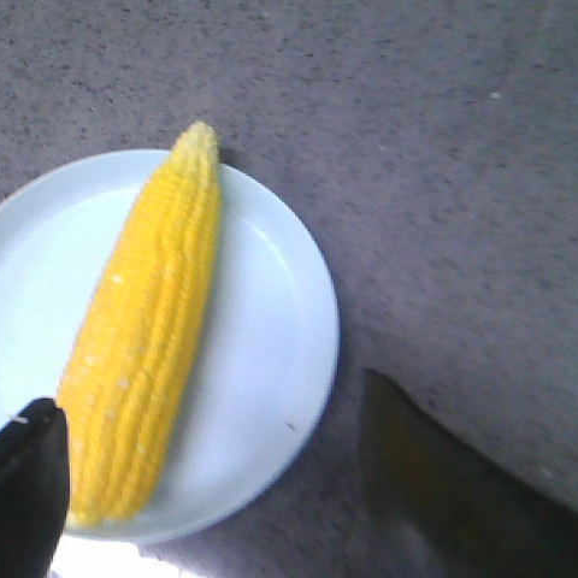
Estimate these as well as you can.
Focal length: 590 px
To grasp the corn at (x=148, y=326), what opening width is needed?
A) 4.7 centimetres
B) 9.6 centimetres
A
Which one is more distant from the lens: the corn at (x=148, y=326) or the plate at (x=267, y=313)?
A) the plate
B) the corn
A
